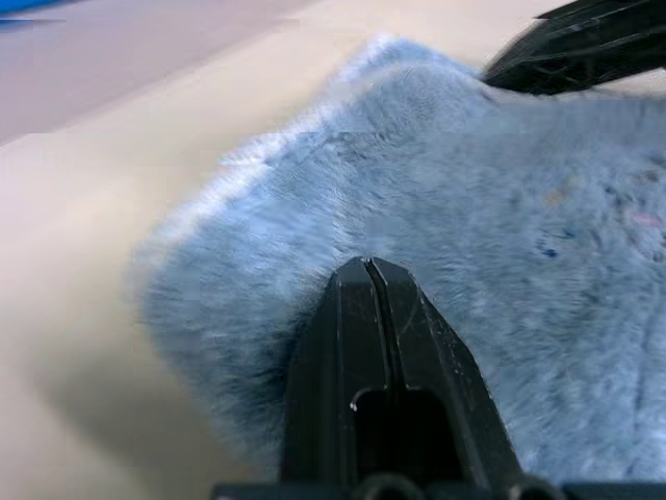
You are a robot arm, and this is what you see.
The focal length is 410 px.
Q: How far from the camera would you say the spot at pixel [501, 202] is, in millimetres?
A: About 111 millimetres.
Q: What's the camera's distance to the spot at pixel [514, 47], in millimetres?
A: About 159 millimetres.
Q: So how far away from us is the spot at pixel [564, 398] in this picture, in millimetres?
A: About 78 millimetres.
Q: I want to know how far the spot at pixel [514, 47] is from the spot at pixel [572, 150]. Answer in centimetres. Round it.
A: About 6 centimetres.
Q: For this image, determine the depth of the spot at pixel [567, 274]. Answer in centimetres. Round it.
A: About 10 centimetres.
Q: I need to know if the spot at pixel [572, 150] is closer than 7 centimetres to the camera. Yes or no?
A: No.
